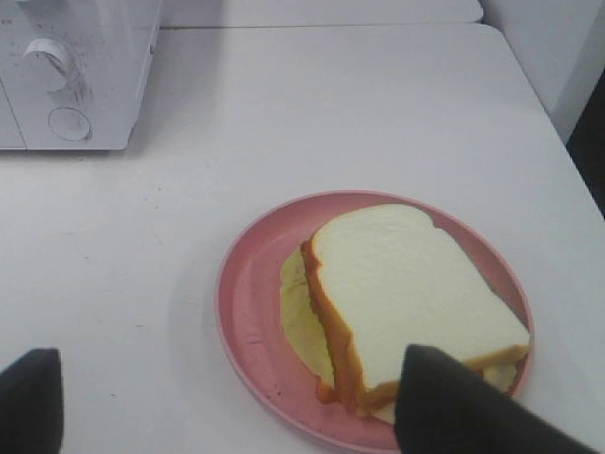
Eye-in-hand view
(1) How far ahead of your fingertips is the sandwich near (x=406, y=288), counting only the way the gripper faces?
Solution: 23.8 centimetres
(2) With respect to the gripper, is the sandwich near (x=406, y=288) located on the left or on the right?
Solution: right
